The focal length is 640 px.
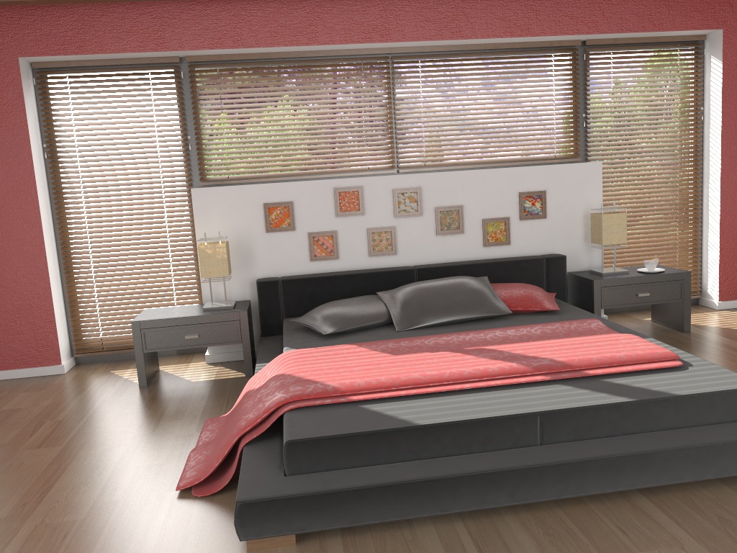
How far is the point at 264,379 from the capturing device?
3.07 metres

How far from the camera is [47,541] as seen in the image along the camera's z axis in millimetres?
2242

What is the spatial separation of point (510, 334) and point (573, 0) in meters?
2.66

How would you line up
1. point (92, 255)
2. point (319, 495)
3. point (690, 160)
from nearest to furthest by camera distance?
1. point (319, 495)
2. point (92, 255)
3. point (690, 160)

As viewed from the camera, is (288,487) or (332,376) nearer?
(288,487)

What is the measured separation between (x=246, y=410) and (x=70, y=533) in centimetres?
77

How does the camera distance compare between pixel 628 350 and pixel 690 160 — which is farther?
pixel 690 160

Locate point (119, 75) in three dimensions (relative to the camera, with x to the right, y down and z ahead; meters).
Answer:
(-1.70, -1.37, 4.35)

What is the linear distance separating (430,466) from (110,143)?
3369 millimetres

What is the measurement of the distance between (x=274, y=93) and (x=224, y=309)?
158 cm

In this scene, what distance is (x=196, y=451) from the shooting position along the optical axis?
284 centimetres

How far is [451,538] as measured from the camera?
209 cm

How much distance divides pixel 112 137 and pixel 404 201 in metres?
2.07

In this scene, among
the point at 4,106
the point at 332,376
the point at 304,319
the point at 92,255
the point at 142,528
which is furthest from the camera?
the point at 92,255

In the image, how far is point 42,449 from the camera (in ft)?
10.1

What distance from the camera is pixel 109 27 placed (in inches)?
163

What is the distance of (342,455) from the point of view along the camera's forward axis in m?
2.22

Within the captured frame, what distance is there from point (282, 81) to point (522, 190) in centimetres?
187

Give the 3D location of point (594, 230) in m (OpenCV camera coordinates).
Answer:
(1.58, -0.32, 4.47)

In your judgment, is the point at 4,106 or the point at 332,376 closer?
the point at 332,376

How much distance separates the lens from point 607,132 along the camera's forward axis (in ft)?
16.2

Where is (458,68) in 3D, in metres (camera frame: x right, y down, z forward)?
(0.66, -1.52, 4.66)

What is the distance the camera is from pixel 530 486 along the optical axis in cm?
216
